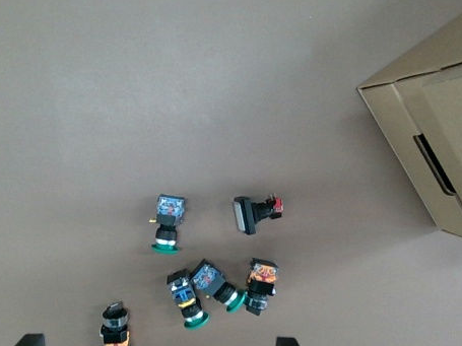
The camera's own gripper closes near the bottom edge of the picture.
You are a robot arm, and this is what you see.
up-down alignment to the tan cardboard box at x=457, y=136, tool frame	up 0.100 meters
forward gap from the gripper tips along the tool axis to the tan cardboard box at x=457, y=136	0.247 meters
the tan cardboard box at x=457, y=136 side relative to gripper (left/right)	right
